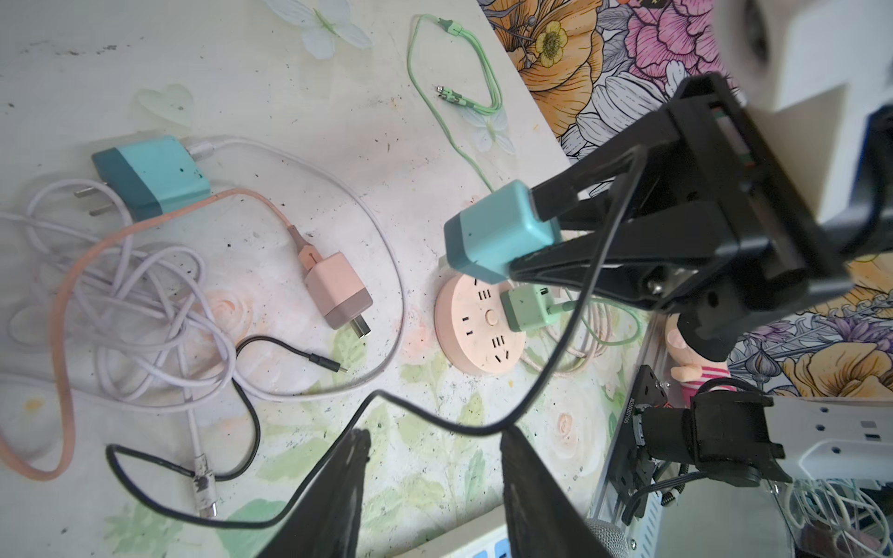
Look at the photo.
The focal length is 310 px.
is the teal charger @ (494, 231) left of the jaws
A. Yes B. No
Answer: B
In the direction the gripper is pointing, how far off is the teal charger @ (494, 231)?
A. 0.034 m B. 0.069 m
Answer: B
